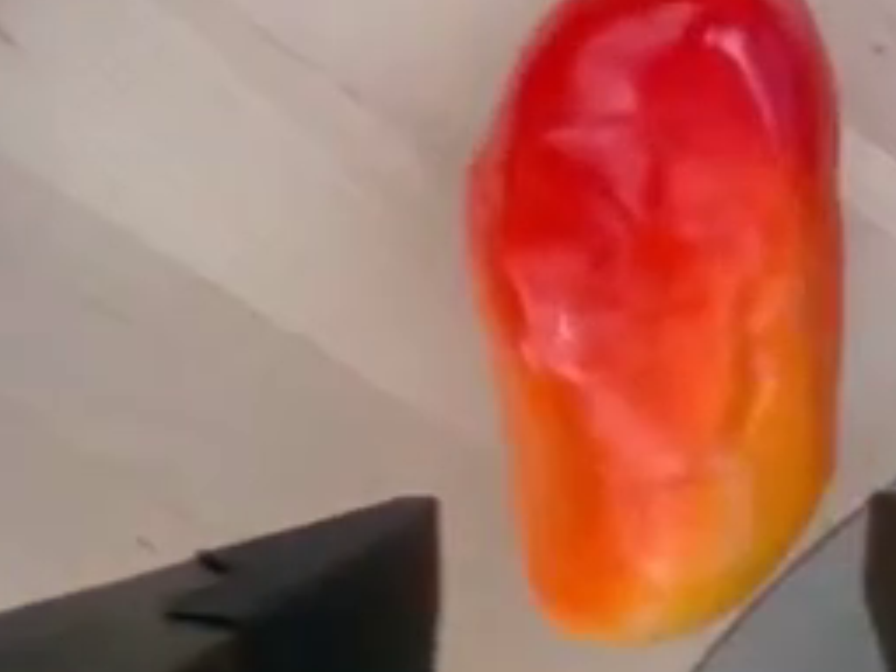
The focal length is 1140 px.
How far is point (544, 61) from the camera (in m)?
0.176
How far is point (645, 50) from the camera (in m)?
0.169
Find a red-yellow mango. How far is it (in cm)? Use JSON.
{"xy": [663, 274], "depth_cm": 17.2}
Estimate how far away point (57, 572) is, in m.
0.251
